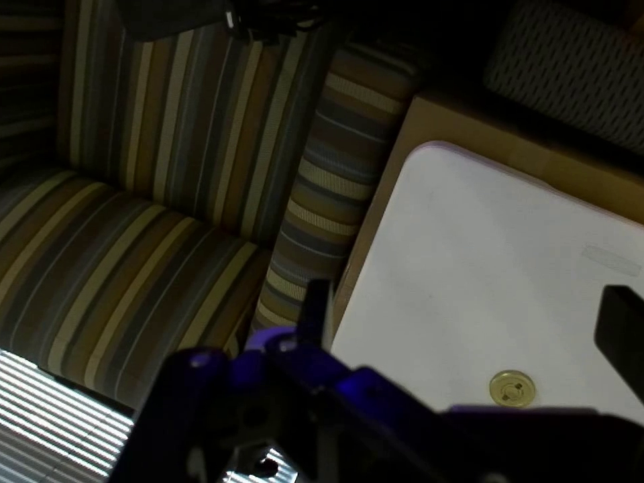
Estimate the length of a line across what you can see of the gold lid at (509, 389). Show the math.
True span ≈ 6.7 cm
Opposite edges: (490, 389), (534, 389)
Apparent span = 534 - 490 = 44 px
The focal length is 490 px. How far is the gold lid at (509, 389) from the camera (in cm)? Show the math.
Distance from the camera = focal length * true span / apparent span = 490 * 6.7 / 44 = 74.6 cm
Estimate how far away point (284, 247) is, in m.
0.815
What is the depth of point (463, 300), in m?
0.717
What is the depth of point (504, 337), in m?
0.728
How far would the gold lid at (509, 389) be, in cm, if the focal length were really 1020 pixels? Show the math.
Distance from the camera = focal length * true span / apparent span = 1020 * 6.7 / 44 = 155.3 cm
